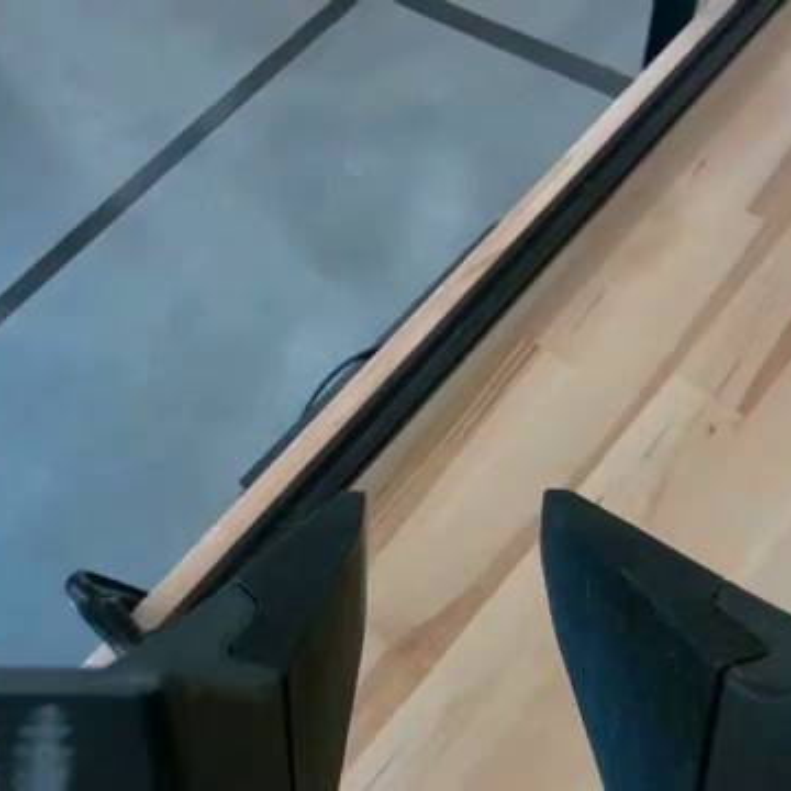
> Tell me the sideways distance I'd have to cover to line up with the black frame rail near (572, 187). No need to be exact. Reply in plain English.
10 cm to the right or so.
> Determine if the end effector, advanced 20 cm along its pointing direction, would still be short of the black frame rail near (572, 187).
Yes.
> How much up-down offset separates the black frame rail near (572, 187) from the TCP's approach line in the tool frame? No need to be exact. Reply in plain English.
Moving 3 cm up aligns it.
